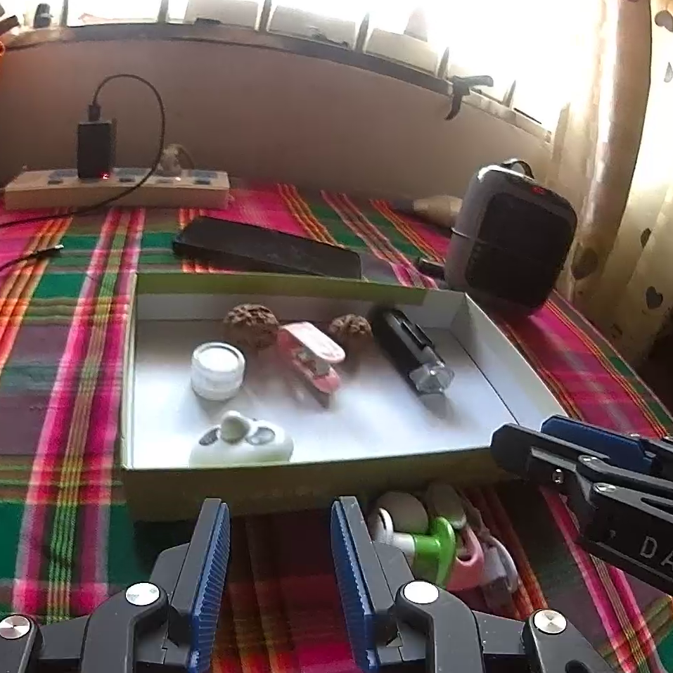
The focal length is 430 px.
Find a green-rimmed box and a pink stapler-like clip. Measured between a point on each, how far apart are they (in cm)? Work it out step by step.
Green-rimmed box: at (373, 437), depth: about 22.5 cm
Pink stapler-like clip: at (311, 351), depth: about 23.2 cm
Offset across the image: about 5.6 cm
Depth offset = 23.2 - 22.5 = 0.7 cm
Straight-line distance = sqrt(offset across the image^2 + depth offset^2) = sqrt(5.6^2 + 0.7^2) = 5.6 cm
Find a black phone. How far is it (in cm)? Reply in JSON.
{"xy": [225, 244], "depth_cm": 34.1}
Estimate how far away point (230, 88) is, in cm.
46.9
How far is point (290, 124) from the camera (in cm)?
51.5
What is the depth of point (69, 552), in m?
0.15
